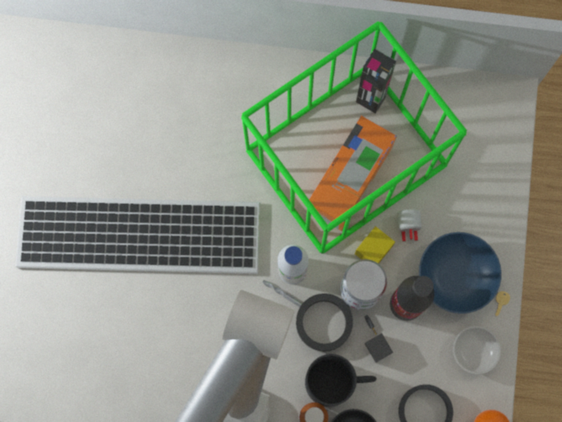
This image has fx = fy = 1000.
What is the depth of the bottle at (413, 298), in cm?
156.8
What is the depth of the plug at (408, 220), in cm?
176.7
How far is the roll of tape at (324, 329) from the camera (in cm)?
174.1
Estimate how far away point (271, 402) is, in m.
1.747
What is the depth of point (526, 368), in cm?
262.9
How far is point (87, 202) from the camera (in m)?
1.811
